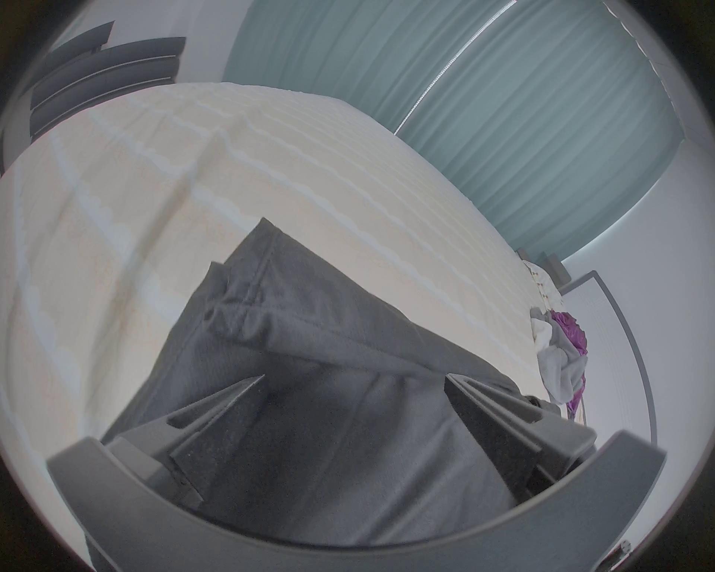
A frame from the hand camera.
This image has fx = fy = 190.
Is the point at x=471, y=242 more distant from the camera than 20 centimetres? Yes.
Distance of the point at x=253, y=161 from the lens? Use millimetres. 168 millimetres.
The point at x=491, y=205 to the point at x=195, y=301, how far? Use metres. 1.662 metres.
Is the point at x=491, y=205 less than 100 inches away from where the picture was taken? Yes.
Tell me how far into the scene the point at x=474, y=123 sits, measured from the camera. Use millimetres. 868 millimetres.
